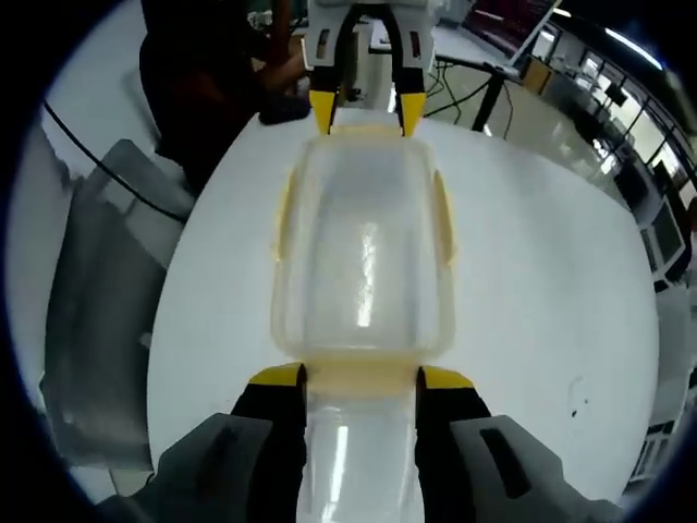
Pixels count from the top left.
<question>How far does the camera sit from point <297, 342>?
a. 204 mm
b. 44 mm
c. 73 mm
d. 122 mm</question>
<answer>a.</answer>
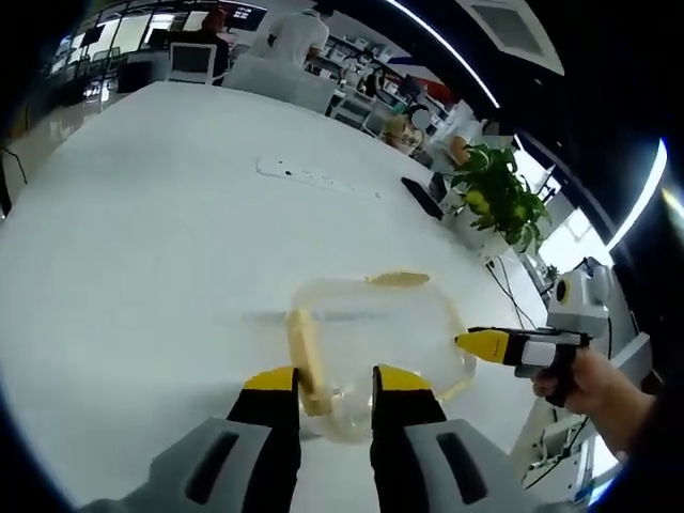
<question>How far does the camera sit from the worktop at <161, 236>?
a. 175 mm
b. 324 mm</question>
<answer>a.</answer>
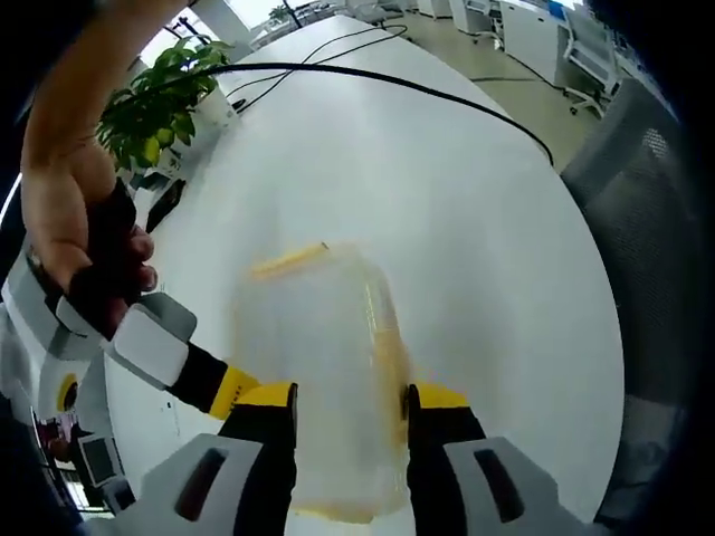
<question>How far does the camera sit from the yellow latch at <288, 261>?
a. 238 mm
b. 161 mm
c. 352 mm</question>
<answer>a.</answer>
